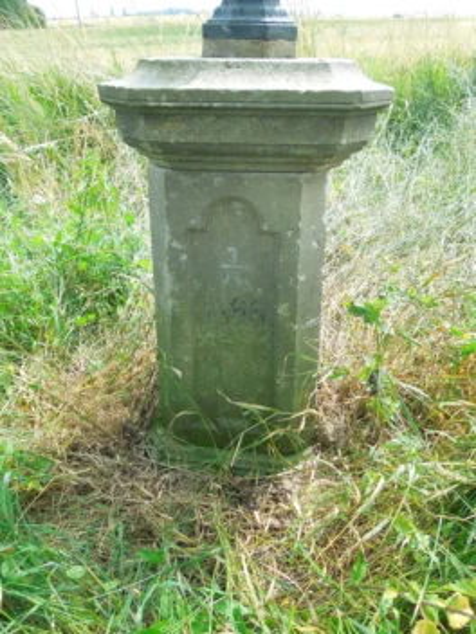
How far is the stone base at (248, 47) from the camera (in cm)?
132.3
